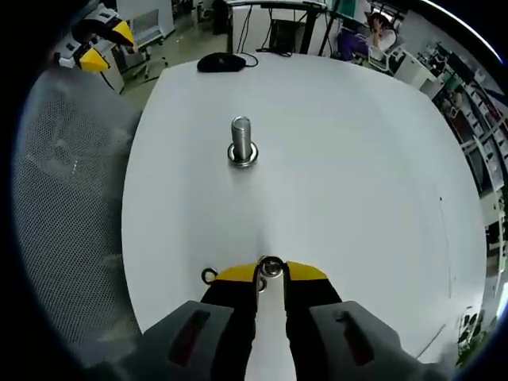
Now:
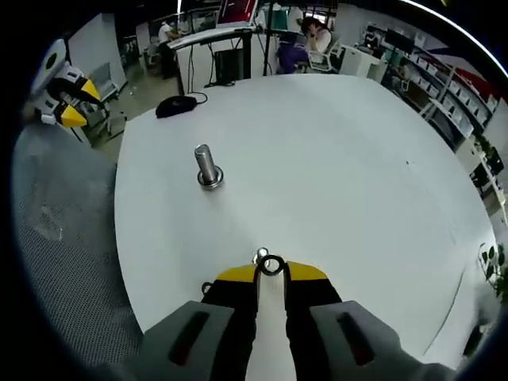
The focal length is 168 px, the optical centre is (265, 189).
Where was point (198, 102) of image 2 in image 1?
[246, 65]
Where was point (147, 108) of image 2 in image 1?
[190, 59]
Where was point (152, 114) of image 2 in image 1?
[193, 66]
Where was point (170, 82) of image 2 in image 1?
[220, 38]
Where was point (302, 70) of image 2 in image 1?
[358, 61]
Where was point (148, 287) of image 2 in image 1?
[146, 255]
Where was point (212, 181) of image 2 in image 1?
[244, 159]
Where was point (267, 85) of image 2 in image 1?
[323, 67]
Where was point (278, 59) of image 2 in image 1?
[336, 44]
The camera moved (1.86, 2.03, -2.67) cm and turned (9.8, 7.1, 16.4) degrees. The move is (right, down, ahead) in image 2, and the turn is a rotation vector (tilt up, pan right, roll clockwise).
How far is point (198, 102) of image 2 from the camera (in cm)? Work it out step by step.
In image 1: (246, 65)
Lens distortion: too large to triangulate
Estimated depth ≈ 36.1 cm
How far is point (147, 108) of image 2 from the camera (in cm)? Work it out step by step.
In image 1: (190, 59)
Lens distortion: too large to triangulate
Estimated depth ≈ 185.1 cm
